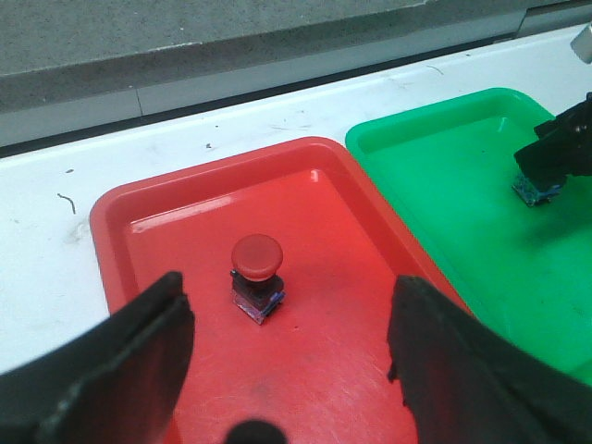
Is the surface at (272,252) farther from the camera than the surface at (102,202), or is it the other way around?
the surface at (102,202)
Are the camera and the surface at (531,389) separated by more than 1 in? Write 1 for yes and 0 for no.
1
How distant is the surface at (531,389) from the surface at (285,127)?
19.7 in
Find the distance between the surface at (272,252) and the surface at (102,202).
7.3 in
